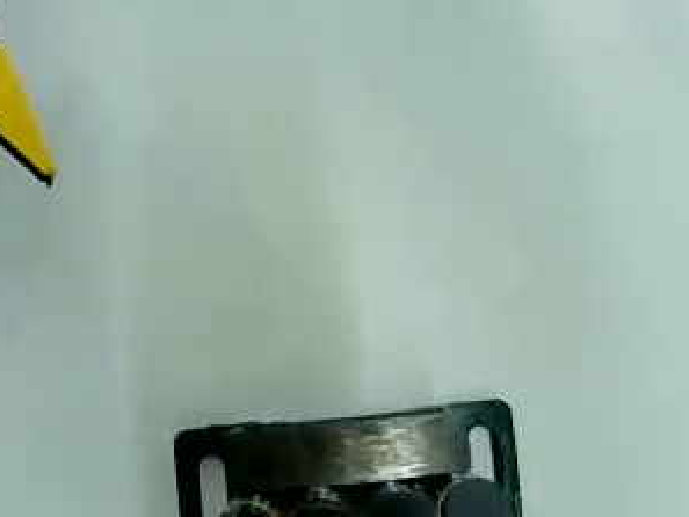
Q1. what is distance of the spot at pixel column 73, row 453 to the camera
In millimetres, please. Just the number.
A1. 184

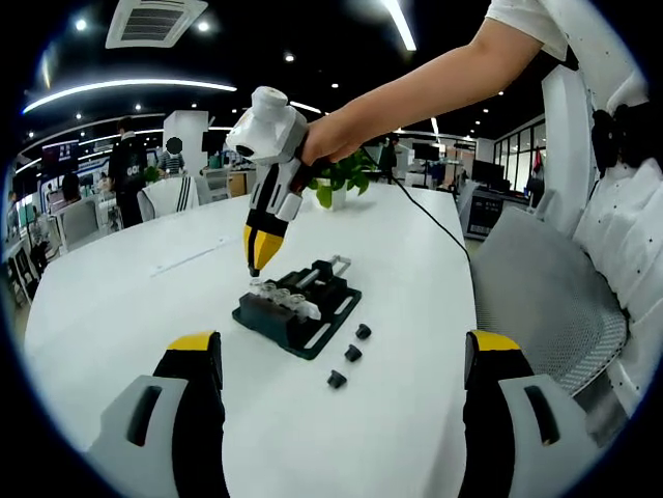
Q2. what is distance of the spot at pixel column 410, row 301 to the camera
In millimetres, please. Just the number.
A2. 328

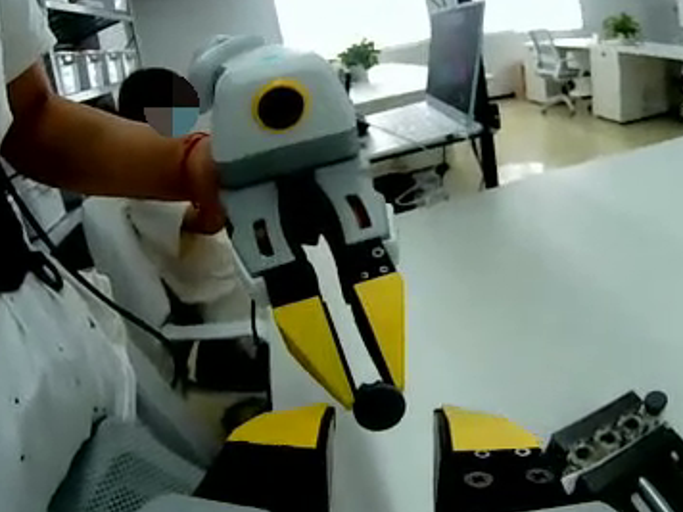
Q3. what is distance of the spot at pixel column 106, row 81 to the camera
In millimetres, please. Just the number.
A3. 2086

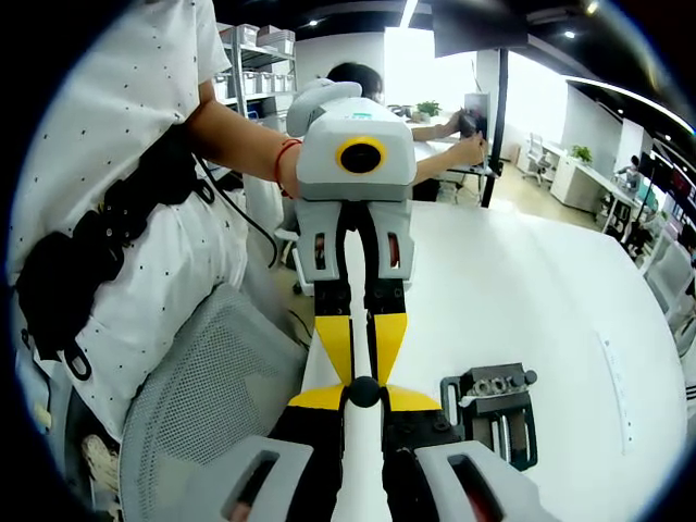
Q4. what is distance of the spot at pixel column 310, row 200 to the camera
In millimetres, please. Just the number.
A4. 155

